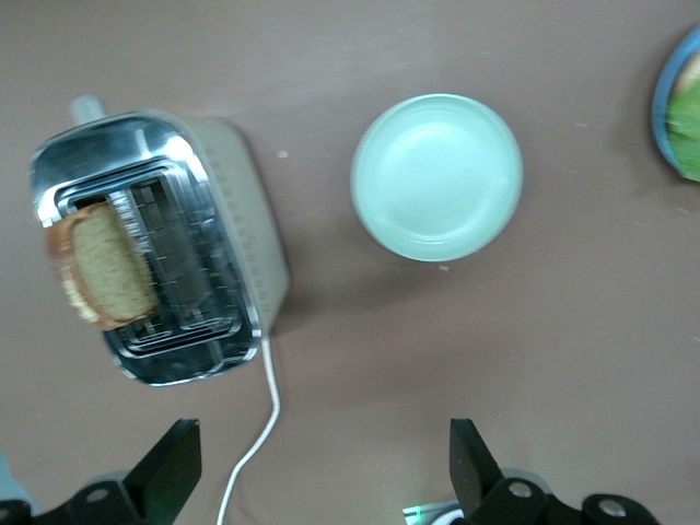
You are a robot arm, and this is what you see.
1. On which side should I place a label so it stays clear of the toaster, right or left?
Right.
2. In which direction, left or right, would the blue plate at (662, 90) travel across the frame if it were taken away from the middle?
Right.
